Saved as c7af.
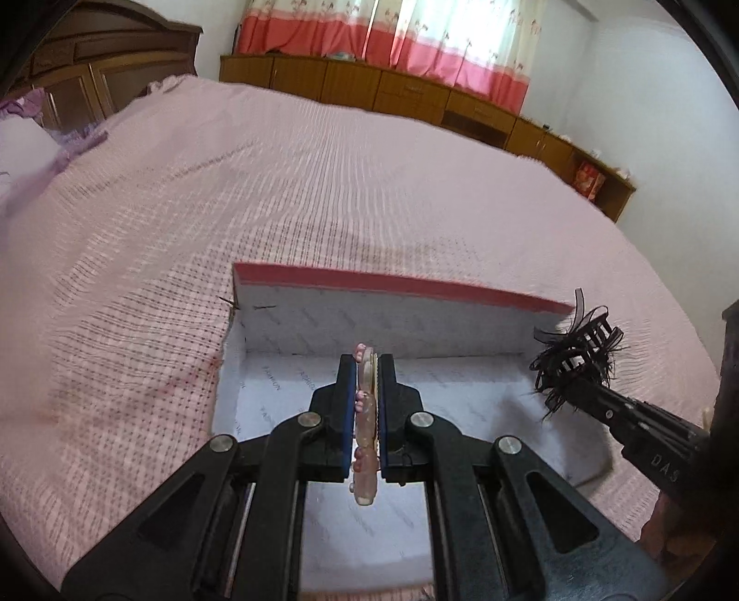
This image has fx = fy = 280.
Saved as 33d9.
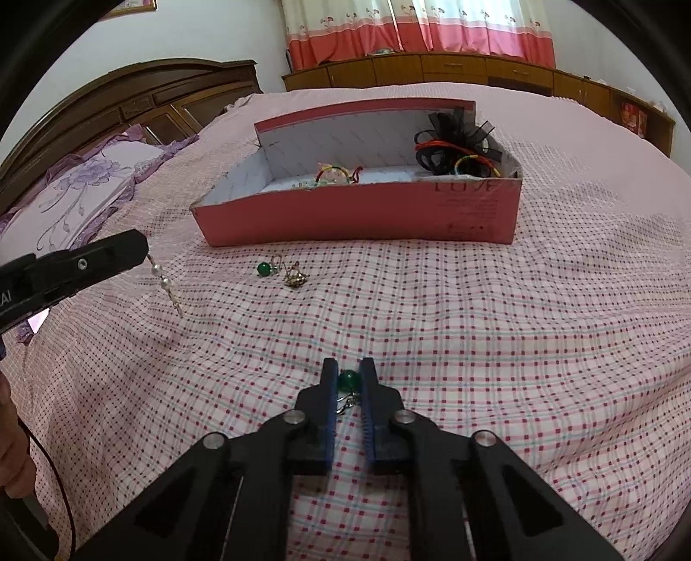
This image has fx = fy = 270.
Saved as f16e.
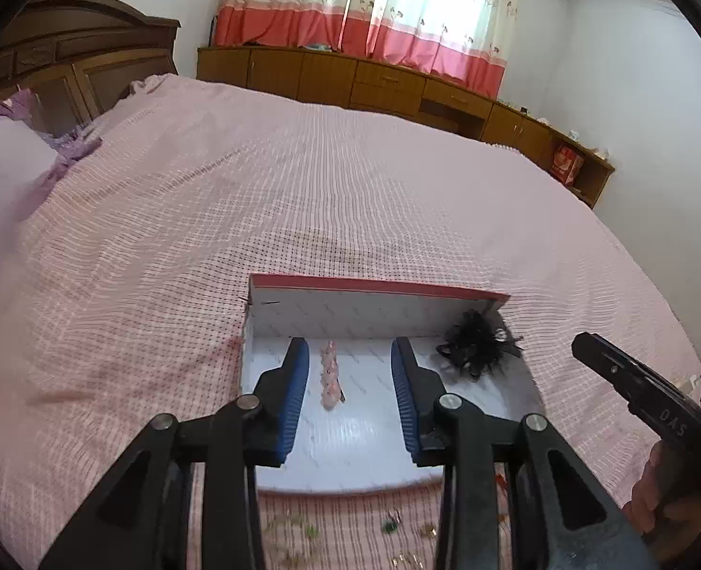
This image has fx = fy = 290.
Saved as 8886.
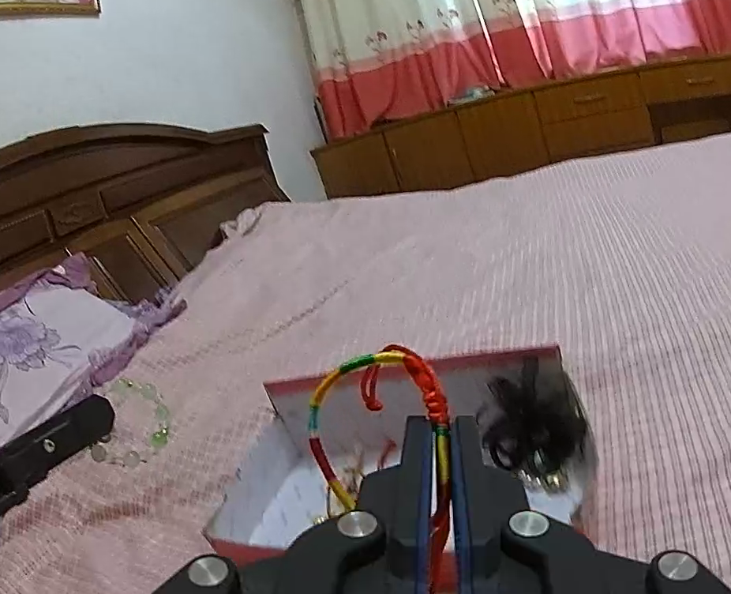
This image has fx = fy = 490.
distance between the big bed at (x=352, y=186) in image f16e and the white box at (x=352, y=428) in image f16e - 42.0 centimetres
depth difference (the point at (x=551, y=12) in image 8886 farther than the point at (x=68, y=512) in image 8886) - 151.8 centimetres
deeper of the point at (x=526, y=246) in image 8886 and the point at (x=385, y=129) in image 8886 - the point at (x=385, y=129) in image 8886
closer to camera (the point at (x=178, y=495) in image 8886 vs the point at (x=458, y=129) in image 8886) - the point at (x=178, y=495) in image 8886
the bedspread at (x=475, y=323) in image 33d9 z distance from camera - 11.7 centimetres
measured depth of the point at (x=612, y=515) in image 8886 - 25.4 centimetres
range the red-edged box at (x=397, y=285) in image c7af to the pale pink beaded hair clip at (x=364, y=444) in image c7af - 10.1 centimetres
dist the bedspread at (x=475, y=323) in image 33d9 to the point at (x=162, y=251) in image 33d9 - 30.2 centimetres
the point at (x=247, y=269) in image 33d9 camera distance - 17.9 centimetres
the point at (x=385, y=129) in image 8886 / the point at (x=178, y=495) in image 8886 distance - 204.2 centimetres
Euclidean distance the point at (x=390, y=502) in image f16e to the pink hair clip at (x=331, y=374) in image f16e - 13.0 centimetres
